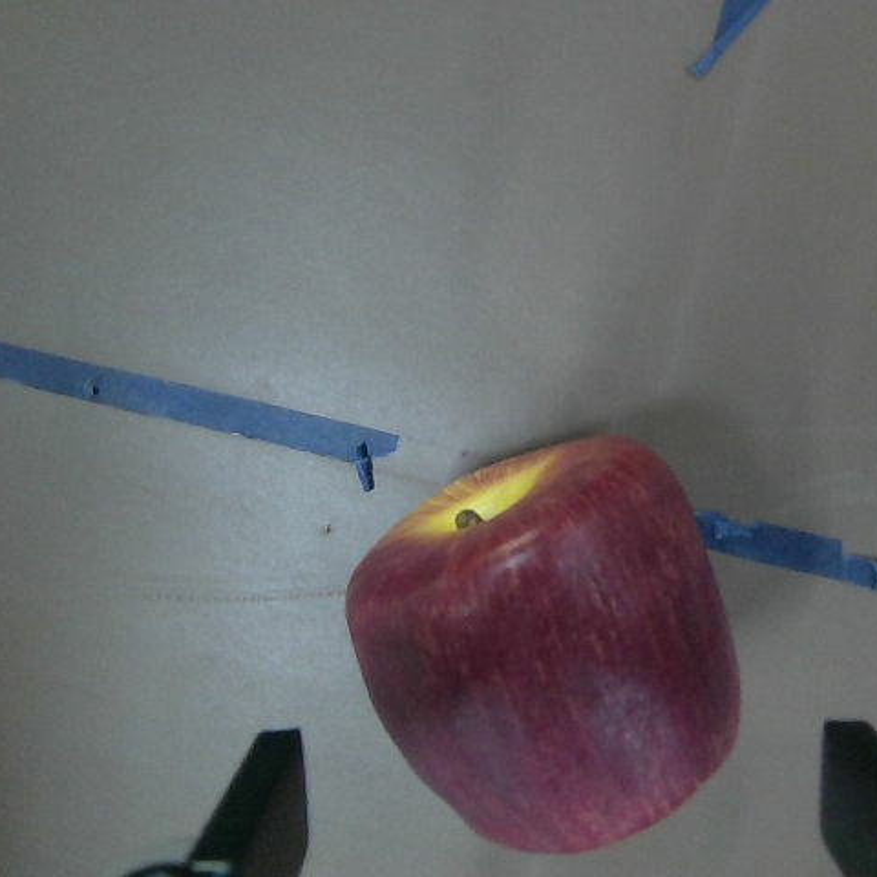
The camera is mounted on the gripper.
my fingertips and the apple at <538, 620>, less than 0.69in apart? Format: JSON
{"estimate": false}
